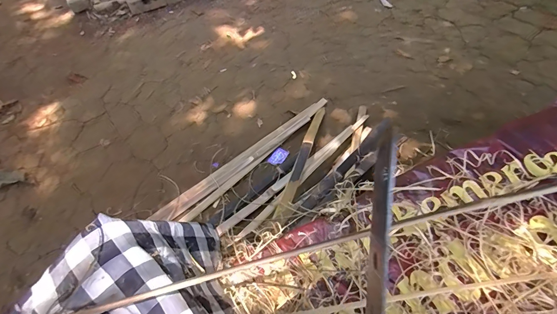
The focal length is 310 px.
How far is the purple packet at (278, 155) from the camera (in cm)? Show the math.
Opposite edges: (284, 149), (272, 165)
Real size: about 8.1 cm
Size in pixels = sqrt((284 - 272)^2 + (165 - 149)^2) = 20 px
Depth = focal length * real size / size in pixels = 310 * 8.1 / 20 = 125.5 cm
